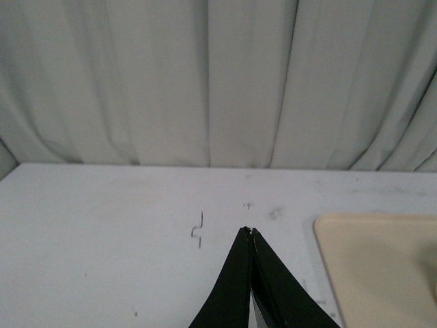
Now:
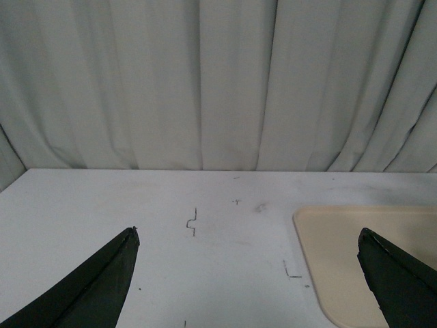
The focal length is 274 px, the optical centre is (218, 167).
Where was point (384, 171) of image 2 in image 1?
[415, 170]
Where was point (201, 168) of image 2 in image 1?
[209, 165]
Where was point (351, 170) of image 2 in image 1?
[377, 169]
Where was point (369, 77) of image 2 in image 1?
[411, 63]
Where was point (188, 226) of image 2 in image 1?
[193, 235]
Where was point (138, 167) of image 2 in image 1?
[139, 163]
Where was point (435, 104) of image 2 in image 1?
out of view
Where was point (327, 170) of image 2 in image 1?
[350, 168]
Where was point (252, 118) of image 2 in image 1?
[267, 110]
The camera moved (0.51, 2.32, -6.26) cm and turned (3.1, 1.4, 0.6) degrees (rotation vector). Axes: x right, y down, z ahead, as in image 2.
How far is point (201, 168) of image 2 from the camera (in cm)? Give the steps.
Same point in image 1: (209, 165)
Lens distortion: small
Without the rotation = (209, 165) rotated by (-3.1, -1.4, -0.6) degrees = (202, 180)
Shift in y = 180 - 168 = 12 px
Pixels from centre = 180 - 167 = 13 px
Depth = (focal length × move down - pixels from centre × move ahead) / shift = (274 × 2.32 - 13 × (-6.26)) / 12 = (635.68 - (-81.38)) / 12 = 717.06 / 12 = 59.8 cm
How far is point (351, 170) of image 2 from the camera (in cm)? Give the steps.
Same point in image 1: (377, 169)
Lens distortion: small
Without the rotation = (377, 169) rotated by (-3.1, -1.4, -0.6) degrees = (369, 182)
Shift in x = 369 - 351 = 18 px
Pixels from centre = 369 - 218 = 151 px
Depth = (focal length × move right - pixels from centre × move ahead) / shift = (274 × 0.51 - 151 × (-6.26)) / 18 = (139.74 - (-945.26)) / 18 = 1085 / 18 = 60.3 cm
